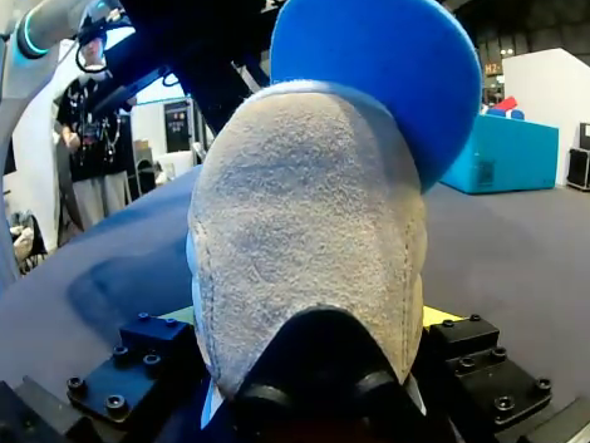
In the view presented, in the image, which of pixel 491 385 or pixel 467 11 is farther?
pixel 467 11

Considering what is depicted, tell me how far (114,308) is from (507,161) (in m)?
0.589

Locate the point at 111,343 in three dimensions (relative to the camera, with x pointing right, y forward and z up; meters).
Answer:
(-0.122, 0.130, -0.082)

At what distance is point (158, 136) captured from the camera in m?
4.042

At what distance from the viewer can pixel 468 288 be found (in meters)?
0.164

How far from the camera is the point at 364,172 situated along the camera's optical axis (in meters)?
0.060

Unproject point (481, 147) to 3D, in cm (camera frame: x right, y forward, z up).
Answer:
(31.1, 35.0, 12.1)

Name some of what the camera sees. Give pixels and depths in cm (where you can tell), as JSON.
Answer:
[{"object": "pale suede shoe", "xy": [306, 239], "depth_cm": 5.7}, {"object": "insole", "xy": [382, 49]}]

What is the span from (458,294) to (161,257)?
0.894ft

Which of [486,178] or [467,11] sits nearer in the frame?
[486,178]

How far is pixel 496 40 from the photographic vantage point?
3.529 metres

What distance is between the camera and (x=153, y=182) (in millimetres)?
3353

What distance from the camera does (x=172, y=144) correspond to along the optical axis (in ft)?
13.953

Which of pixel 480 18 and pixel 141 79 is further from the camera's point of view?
pixel 480 18

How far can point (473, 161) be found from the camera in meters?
0.361

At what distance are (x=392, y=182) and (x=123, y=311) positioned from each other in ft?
0.662

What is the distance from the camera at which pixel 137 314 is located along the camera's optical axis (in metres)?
0.162

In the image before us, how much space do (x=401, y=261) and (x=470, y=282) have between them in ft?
0.520
